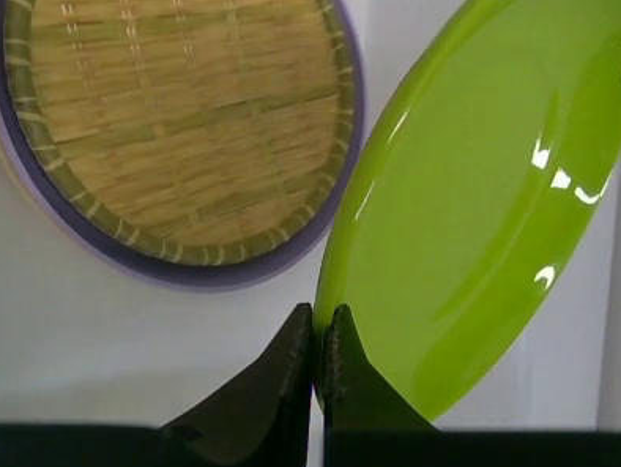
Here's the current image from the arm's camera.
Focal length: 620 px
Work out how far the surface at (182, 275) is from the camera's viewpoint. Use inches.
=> ~11.2 inches
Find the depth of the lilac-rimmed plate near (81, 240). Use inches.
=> ~10.1 inches
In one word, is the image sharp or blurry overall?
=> Blurry
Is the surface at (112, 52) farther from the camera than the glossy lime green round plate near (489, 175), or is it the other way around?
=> The surface at (112, 52)
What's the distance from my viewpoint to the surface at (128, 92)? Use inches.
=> ~10.9 inches
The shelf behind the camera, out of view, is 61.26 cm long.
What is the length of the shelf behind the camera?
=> The shelf behind the camera is 61.26 cm long.
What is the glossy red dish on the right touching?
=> It's green, not red; the dark gripper
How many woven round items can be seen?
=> Just one
